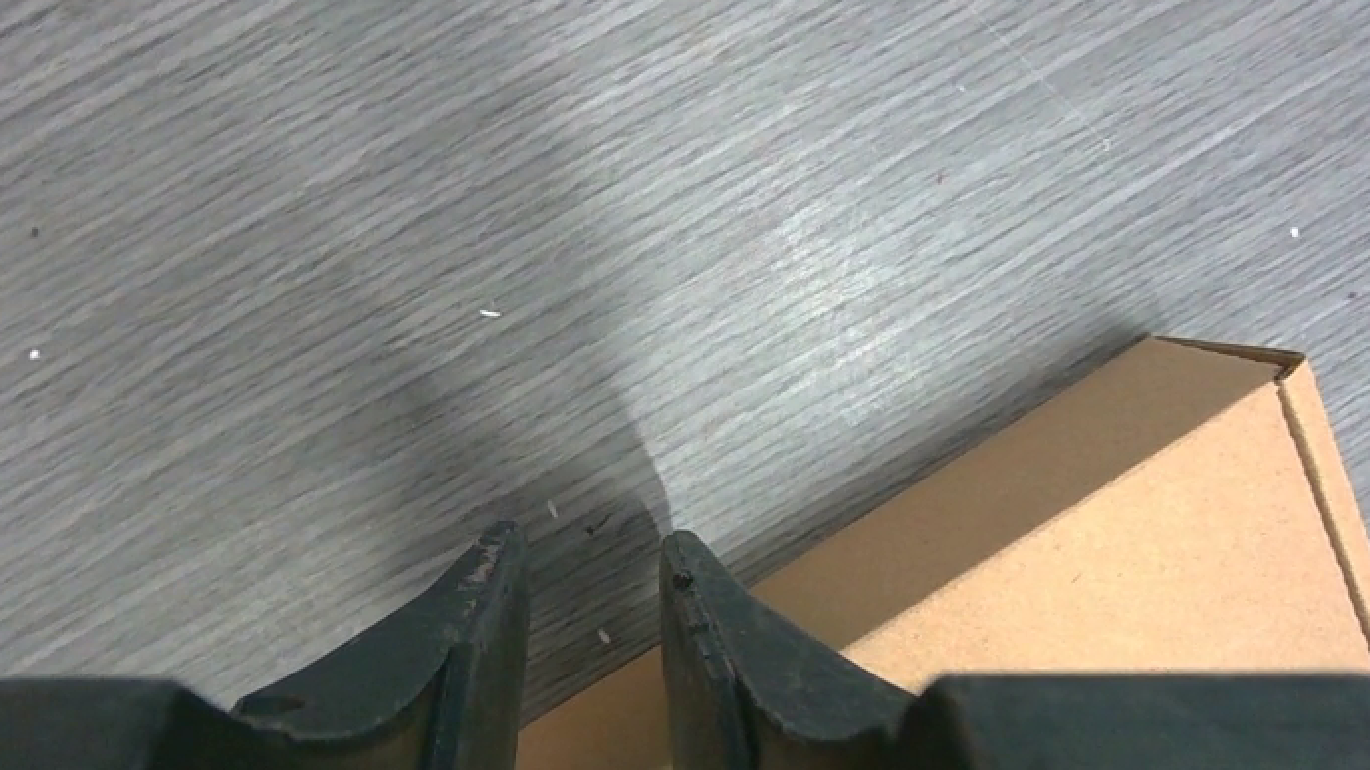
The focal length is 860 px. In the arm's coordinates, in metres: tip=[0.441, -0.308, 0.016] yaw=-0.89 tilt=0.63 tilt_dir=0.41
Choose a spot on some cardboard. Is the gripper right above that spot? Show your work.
Cardboard: at (1138, 540)
Going straight down, the gripper lands at: (591, 541)
Gap right in the image: about 0.082 m
Gap up in the image: about 0.006 m
Image right, in the arm's axes = (cos(yaw), sin(yaw)) = (cos(-0.89), sin(-0.89)) = (0.629, -0.777)
Image up, in the arm's axes = (-sin(yaw), cos(yaw)) = (0.777, 0.629)
Move = gap right * image right + gap up * image up = 0.082 * (0.629, -0.777) + 0.006 * (0.777, 0.629) = (0.056, -0.060) m
New position = tip + move = (0.441, -0.308) + (0.056, -0.060) = (0.497, -0.368) m
Distance to move = sqrt(0.056^2 + (-0.060)^2) = 0.082 m
Lined up (within 0.02 m)? 0.082 >= 0.02, so no
